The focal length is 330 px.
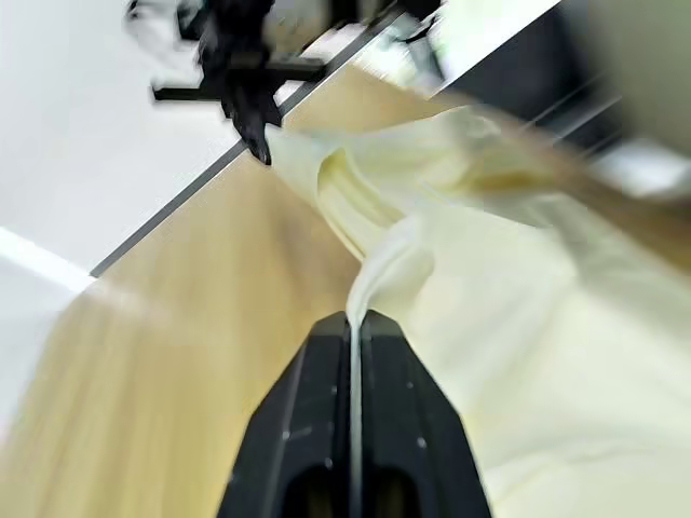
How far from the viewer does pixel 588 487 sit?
6.50 inches

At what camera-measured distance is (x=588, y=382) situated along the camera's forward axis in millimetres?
183

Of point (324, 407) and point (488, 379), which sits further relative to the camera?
point (488, 379)

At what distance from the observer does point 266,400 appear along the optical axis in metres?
0.064

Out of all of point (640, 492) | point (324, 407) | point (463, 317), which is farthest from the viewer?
point (463, 317)

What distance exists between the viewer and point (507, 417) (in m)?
0.192

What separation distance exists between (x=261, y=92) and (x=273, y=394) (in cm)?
27.6

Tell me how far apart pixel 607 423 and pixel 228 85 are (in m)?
0.347

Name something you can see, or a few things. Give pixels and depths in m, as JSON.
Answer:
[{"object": "pinched fabric", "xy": [378, 270], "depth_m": 0.098}]

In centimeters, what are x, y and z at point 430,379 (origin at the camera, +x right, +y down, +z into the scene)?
(1.6, 1.9, 6.5)

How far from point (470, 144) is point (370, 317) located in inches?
11.98

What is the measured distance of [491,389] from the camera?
0.652ft

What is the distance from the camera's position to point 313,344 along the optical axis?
0.074 meters

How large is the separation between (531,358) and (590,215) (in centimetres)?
12.7

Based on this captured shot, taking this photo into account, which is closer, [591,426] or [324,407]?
[324,407]

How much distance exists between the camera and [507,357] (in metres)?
0.200

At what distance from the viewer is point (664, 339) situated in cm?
17.8

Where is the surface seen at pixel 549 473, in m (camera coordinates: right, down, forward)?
(0.105, 0.101, 0.173)
